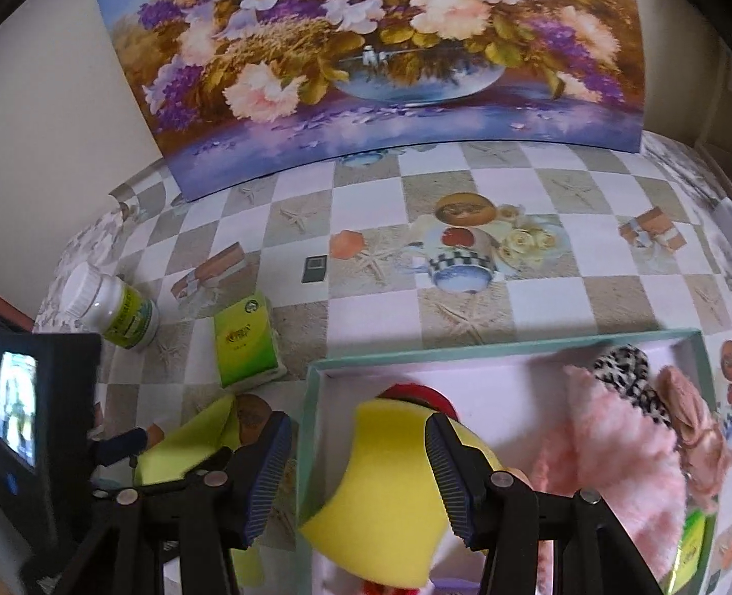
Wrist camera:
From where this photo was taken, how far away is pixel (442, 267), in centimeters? I'd say 23.2 cm.
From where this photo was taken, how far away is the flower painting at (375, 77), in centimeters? I'd say 25.7 cm.
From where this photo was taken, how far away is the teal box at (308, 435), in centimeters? I'd say 17.3 cm.
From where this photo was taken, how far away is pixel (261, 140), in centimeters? I'd say 30.6 cm.
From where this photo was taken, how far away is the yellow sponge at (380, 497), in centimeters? I'd say 12.6 cm.
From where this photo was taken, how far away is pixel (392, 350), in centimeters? I'd say 21.0 cm.
